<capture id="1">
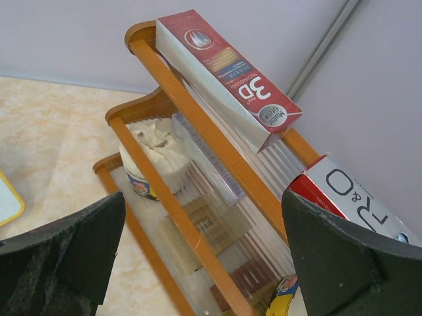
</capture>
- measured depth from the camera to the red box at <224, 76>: 277 millimetres
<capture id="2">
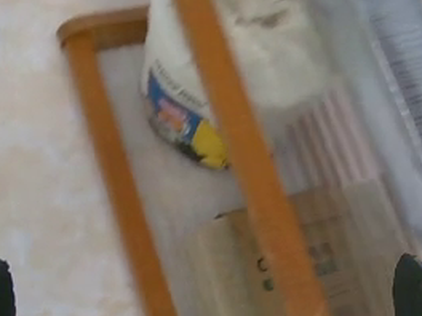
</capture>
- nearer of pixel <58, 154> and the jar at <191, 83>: the jar at <191, 83>
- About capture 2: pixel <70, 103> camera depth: 477 millimetres
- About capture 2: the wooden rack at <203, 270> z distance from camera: 394 millimetres
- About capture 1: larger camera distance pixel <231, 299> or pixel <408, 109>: pixel <408, 109>
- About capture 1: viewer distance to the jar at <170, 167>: 426 millimetres
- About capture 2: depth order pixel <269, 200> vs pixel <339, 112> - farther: pixel <339, 112>
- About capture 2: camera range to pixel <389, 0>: 331 millimetres
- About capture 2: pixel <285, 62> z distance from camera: 370 millimetres
